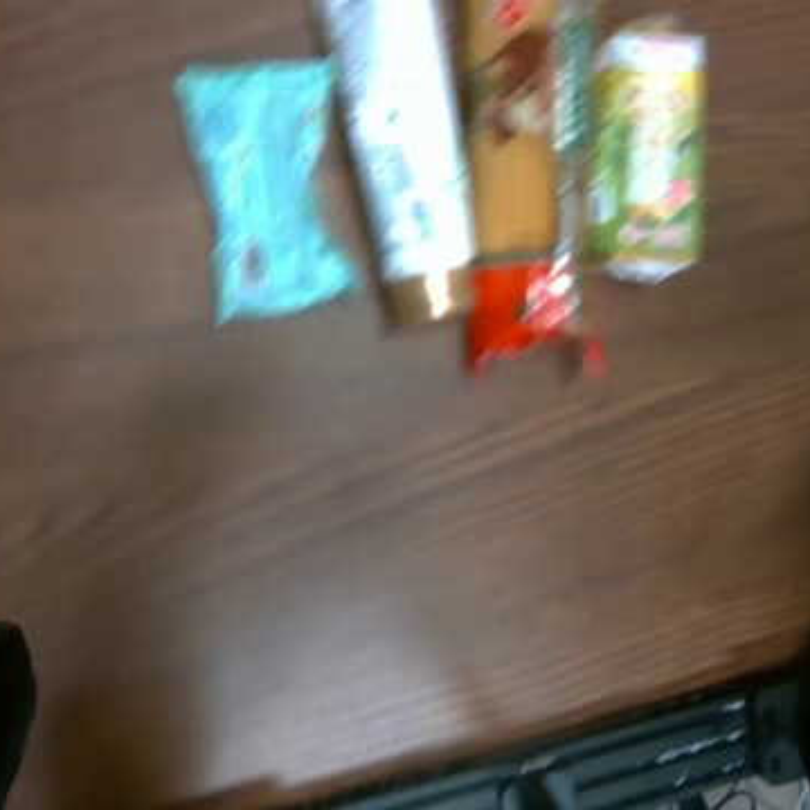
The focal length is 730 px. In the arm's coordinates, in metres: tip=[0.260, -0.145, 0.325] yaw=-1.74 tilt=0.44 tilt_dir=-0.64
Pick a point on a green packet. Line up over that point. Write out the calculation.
Green packet: pixel (644, 190)
Where the gripper would land: (280, 429)
Gap right in the picture ≈ 0.206 m
Gap up in the picture ≈ 0.141 m
Picture right, in the arm's axes = (cos(yaw), sin(yaw)) = (cos(-1.74), sin(-1.74)) = (-0.168, -0.986)
Picture up, in the arm's axes = (-sin(yaw), cos(yaw)) = (0.986, -0.168)
Move = gap right * picture right + gap up * picture up = 0.206 * (-0.168, -0.986) + 0.141 * (0.986, -0.168) = (0.104, -0.227) m
Target = tip + move = (0.260, -0.145) + (0.104, -0.227) = (0.364, -0.372) m
Length of the move = sqrt(0.104^2 + (-0.227)^2) = 0.250 m
Already lined up (within 0.02 m)? 0.250 >= 0.02, so no
